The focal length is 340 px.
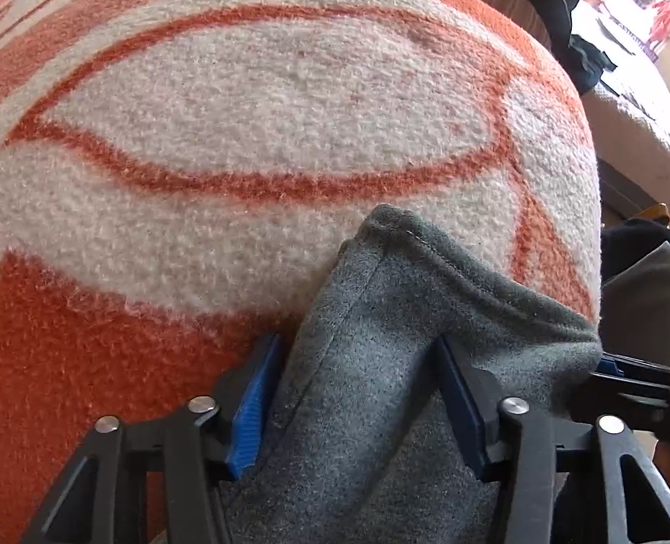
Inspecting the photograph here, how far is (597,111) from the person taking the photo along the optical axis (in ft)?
2.192

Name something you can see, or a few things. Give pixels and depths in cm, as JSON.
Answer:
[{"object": "blanket", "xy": [267, 112], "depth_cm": 13.8}]

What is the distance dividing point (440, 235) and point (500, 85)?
0.145 metres

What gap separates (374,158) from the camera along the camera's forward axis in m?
0.141

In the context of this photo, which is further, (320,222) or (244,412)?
(320,222)

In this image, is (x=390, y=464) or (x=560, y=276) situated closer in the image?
(x=390, y=464)

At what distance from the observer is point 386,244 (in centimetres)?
11.8

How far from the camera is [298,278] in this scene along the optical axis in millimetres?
120

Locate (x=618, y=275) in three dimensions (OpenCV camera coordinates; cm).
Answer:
(37.8, 1.2, 34.1)

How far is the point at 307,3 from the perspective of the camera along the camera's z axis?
169 mm

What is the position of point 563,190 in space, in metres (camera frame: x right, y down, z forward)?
(0.136, -0.047, 0.166)

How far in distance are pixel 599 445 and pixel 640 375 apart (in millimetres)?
124

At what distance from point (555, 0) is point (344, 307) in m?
0.918

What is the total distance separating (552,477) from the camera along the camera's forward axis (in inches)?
1.92

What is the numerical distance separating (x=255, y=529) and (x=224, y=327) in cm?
7.1

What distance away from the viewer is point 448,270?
116mm

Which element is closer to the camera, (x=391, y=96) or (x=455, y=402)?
(x=455, y=402)

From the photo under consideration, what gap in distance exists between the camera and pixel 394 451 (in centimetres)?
10.5
